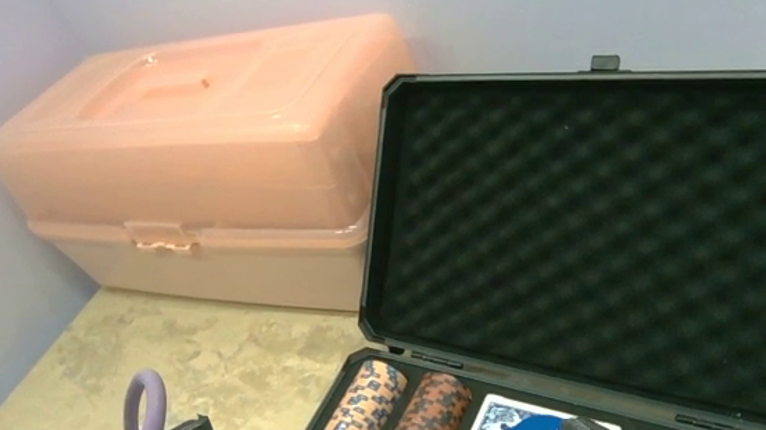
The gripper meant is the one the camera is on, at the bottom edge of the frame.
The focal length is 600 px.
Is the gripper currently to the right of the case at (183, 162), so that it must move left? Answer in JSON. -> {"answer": true}
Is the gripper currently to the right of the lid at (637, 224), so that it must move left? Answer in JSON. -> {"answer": false}
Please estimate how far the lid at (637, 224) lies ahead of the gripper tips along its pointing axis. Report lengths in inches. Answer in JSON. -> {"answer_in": 9.2}
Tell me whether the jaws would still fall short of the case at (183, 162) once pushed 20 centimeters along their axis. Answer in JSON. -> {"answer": true}
